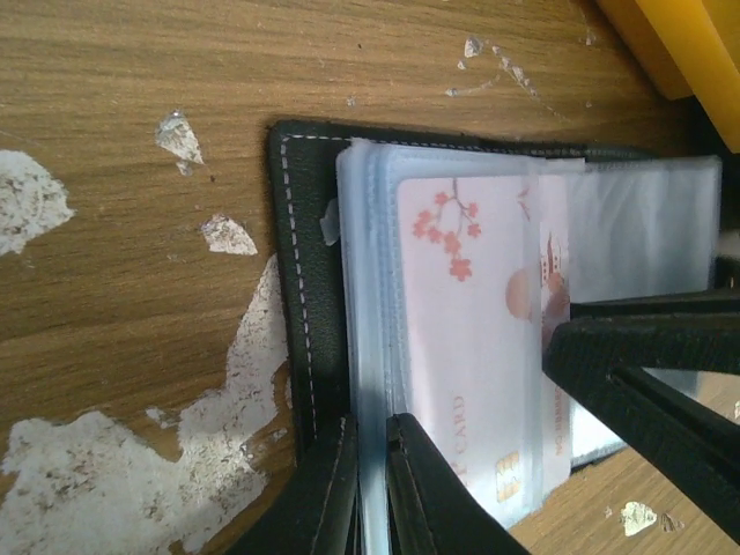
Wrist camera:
How much left-right adjustment before the fingers are lined up with the card holder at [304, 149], in inches? For the card holder: 0.5 inches left.
Tell me the along-axis distance from the gripper's tips to the card holder. (in inches) About 0.9 inches.
